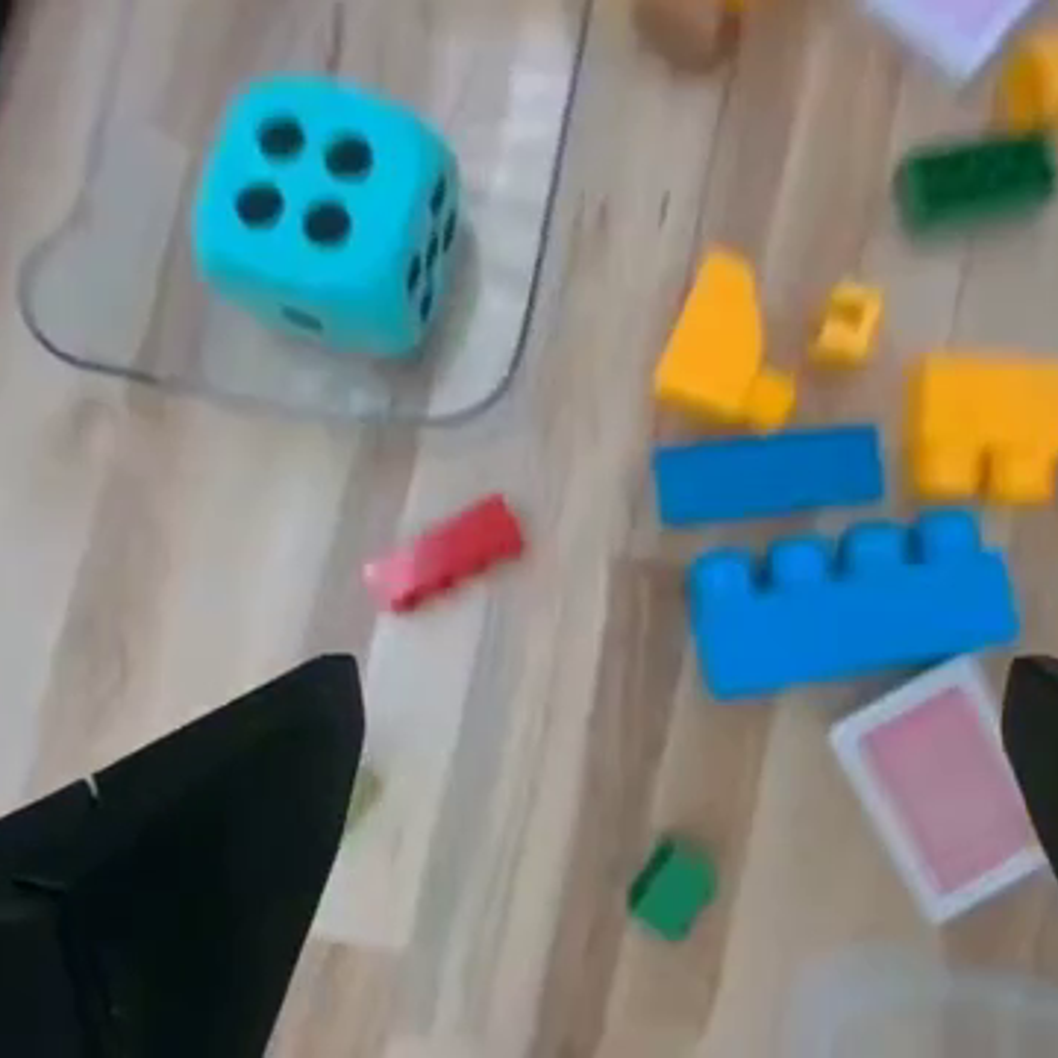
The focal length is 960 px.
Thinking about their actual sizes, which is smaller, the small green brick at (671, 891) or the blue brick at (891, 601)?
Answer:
small green brick
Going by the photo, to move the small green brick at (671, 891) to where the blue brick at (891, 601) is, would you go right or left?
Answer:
right
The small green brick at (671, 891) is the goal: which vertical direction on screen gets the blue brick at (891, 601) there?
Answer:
down
